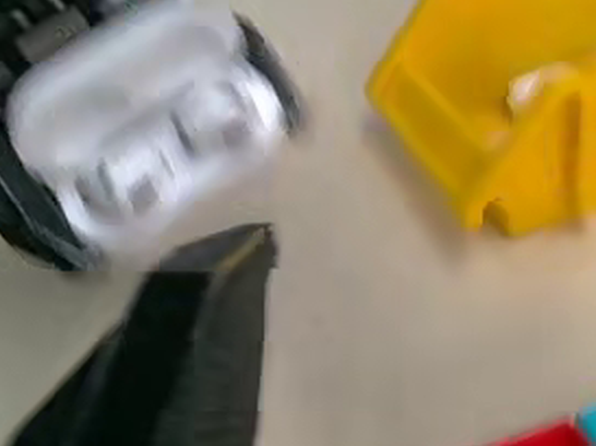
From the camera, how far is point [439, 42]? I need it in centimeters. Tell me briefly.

In this image, the depth of point [439, 42] is roughly 41.0 cm.

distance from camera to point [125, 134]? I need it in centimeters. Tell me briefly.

The camera is separated from point [125, 134] by 23.9 cm.

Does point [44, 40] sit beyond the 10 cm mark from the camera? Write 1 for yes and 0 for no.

1

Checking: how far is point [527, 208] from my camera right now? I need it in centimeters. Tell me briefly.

Point [527, 208] is at a depth of 36.7 cm.

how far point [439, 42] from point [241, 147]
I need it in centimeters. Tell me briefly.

The actual distance between point [439, 42] and point [241, 147] is close to 19.4 cm.

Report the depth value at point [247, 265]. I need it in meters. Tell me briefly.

Along the camera's viewing axis, point [247, 265] is 0.088 m out.

